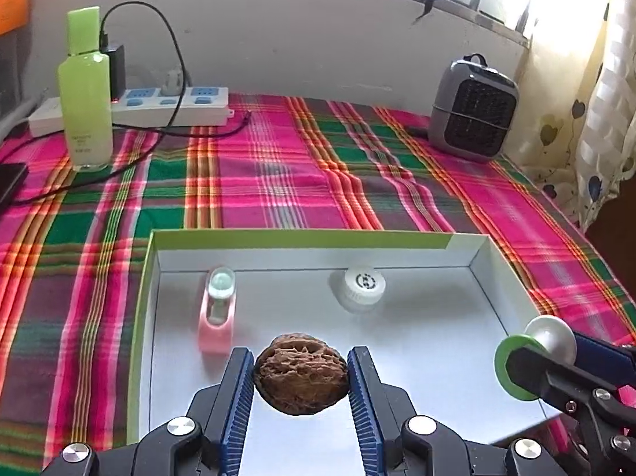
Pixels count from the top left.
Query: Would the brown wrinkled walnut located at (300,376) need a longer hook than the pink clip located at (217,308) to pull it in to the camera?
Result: No.
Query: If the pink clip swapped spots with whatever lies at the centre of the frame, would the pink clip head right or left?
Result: Right.
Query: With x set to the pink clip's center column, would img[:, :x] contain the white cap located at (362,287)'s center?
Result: No.
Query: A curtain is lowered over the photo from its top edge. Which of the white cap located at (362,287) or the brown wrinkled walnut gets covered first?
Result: The white cap.
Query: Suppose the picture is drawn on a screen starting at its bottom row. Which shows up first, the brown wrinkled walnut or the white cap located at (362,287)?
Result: The brown wrinkled walnut.
